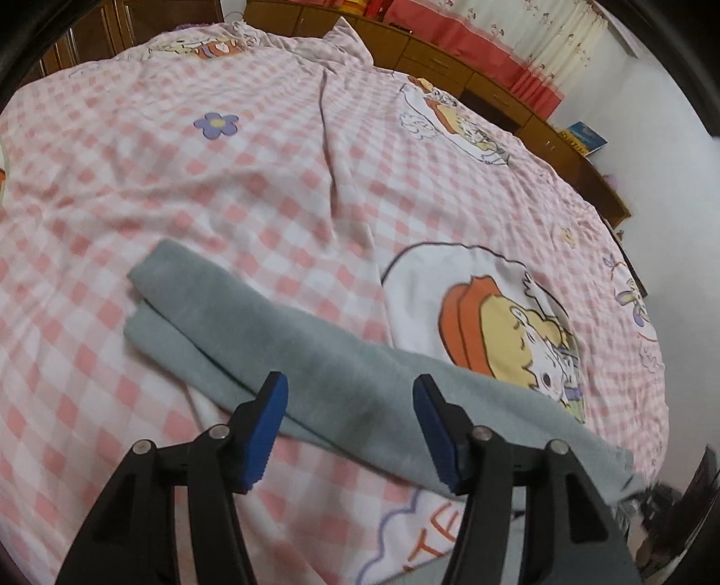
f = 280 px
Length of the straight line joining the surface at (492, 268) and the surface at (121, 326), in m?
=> 0.362
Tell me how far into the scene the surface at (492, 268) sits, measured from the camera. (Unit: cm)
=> 29.9
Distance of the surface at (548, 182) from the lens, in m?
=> 0.581
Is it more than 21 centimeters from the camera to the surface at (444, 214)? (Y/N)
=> Y
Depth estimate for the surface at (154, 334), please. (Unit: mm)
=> 130
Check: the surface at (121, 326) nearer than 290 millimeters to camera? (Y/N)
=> Y
